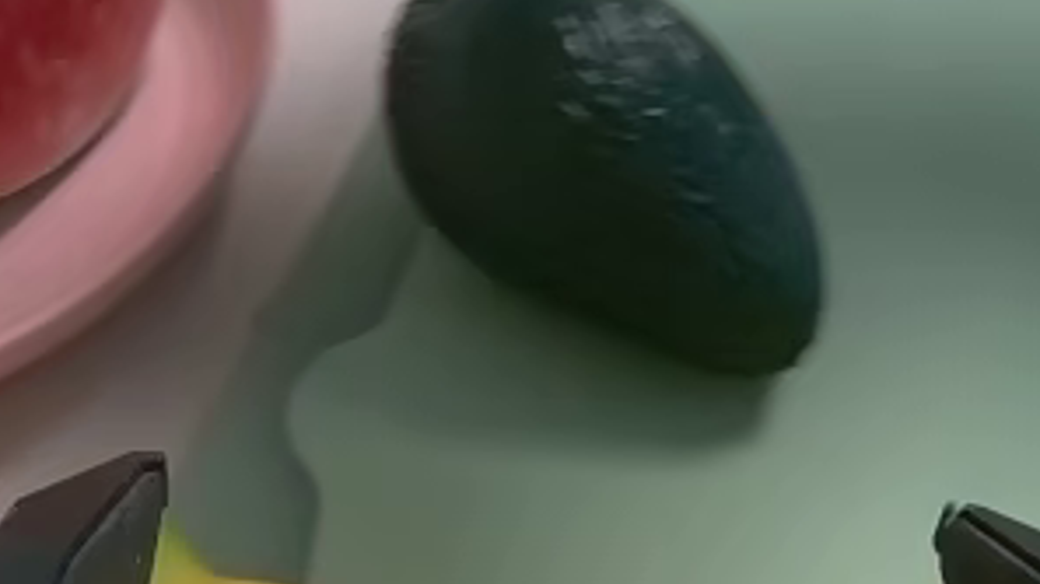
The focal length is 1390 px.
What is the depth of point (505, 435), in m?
0.249
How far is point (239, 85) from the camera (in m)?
0.280
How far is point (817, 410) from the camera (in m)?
0.251
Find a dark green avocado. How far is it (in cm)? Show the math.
Position in the image: (583, 138)
Edges: (412, 1), (810, 332)
Apparent size = √((810 − 412)² + (332 − 1)²) = 518 px
True size ≈ 8.9 cm
Depth = focal length × true size / apparent size = 1390 × 8.9 / 518 = 23.9 cm
